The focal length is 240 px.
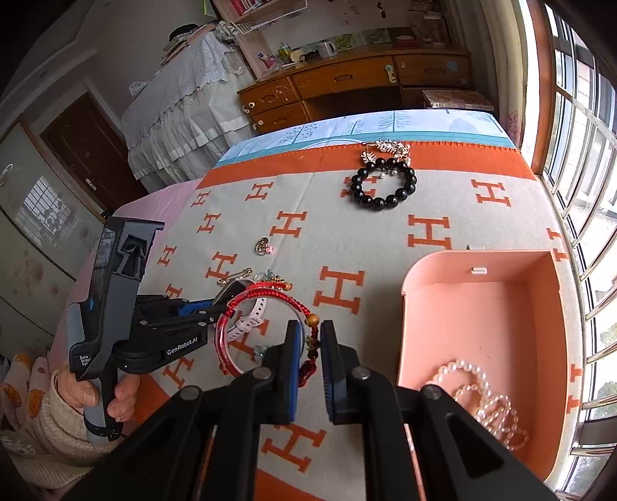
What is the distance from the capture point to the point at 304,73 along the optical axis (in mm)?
839

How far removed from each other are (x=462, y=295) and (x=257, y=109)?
1.342 metres

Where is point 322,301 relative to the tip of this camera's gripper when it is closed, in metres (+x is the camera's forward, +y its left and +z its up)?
(0.093, -0.011, 0.002)

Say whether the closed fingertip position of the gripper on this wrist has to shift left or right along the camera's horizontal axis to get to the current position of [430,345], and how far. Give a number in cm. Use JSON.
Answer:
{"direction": "right", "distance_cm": 9.4}

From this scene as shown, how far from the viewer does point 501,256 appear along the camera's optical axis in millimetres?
133

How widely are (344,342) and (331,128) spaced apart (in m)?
0.419

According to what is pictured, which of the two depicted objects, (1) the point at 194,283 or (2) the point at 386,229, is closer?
(2) the point at 386,229

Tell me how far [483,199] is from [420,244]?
0.355 feet

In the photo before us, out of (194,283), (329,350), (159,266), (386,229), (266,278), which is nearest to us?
(329,350)

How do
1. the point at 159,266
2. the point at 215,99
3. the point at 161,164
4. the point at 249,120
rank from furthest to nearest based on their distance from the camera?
the point at 161,164, the point at 249,120, the point at 215,99, the point at 159,266

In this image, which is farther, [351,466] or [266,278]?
[266,278]

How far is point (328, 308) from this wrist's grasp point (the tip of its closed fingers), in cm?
8.8

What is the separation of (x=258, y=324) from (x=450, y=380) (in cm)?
18.4

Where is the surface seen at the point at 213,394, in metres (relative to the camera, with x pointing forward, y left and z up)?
(0.069, 0.033, -0.045)

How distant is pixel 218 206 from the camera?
0.405 meters

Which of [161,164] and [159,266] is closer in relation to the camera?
[159,266]

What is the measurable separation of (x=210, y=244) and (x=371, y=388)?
1.108ft

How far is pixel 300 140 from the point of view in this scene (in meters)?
0.438

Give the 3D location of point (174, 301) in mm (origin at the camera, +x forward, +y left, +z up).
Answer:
(218, 143, -38)

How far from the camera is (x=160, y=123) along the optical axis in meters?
1.252

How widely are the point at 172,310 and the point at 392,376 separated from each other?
0.216m

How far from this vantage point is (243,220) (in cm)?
34.5

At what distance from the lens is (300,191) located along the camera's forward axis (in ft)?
1.089

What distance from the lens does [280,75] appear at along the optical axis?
87.8 centimetres

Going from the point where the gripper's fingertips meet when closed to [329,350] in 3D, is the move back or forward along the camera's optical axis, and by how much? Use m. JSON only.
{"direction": "back", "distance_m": 0.036}

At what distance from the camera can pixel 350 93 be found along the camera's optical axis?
934mm

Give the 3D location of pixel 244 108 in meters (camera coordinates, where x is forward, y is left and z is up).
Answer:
(1.090, 0.368, 0.891)
